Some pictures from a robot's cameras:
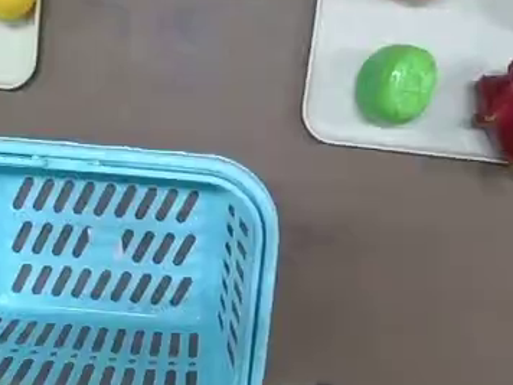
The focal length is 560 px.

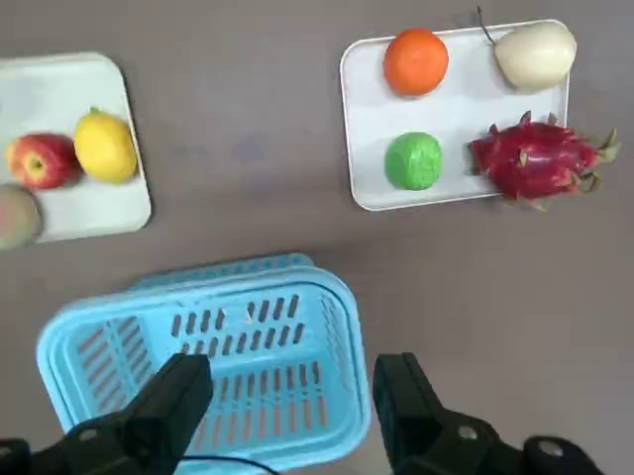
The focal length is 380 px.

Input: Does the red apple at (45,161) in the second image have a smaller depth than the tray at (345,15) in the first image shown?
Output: Yes
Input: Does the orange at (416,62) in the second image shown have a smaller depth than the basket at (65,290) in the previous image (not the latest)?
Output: Yes
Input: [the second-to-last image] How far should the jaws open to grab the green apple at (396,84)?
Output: About 7.4 centimeters
